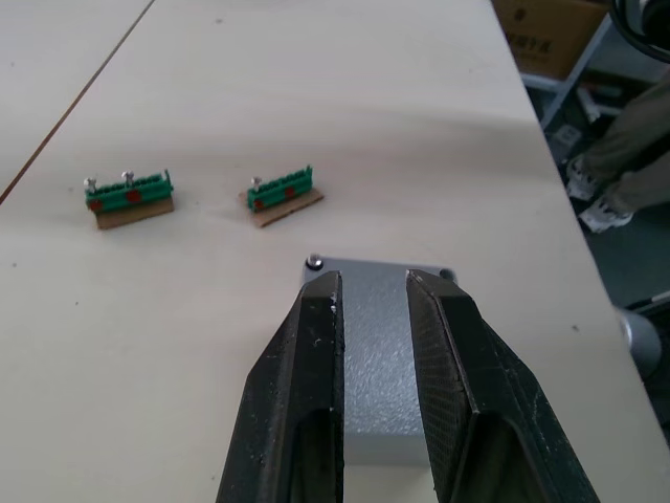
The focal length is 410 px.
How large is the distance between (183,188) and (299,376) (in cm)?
23.9

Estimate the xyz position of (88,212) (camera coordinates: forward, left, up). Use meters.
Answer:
(0.249, 0.150, 0.023)

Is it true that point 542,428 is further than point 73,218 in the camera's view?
No

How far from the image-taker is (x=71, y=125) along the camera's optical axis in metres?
0.296

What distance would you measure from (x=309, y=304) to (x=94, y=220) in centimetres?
22.1

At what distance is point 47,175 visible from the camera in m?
0.263

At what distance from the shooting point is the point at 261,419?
0.198ft

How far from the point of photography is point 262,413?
0.200ft

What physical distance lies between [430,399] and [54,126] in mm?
329

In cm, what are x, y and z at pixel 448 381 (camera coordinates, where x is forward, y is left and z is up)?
(6.5, -1.8, -2.1)

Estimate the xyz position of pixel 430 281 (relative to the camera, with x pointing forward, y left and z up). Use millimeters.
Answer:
(86, -20, -6)

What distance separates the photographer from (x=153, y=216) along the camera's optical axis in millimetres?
253

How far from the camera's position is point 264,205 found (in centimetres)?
26.5

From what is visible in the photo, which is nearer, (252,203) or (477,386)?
(477,386)

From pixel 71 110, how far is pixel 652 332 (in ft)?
1.754

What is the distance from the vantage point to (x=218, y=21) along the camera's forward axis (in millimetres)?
432

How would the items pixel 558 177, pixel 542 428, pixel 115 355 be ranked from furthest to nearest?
1. pixel 558 177
2. pixel 115 355
3. pixel 542 428

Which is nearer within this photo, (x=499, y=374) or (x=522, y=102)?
(x=499, y=374)

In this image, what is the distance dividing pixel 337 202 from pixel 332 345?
0.731 ft

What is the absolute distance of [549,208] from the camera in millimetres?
321

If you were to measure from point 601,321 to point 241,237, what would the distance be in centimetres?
23.2

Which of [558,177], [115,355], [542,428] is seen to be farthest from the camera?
[558,177]

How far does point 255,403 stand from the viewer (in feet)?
0.205
